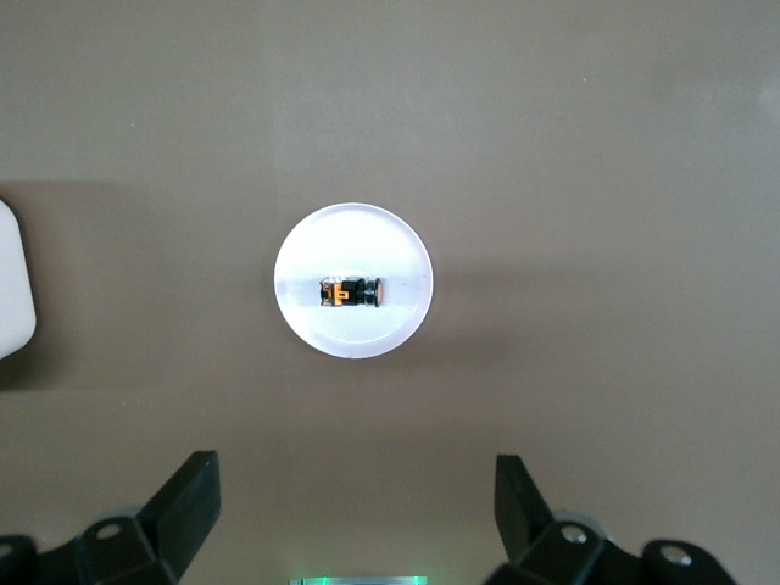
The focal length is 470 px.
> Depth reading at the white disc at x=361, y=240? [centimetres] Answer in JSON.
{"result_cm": 55.5}
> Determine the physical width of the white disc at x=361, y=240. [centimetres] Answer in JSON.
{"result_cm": 18.5}
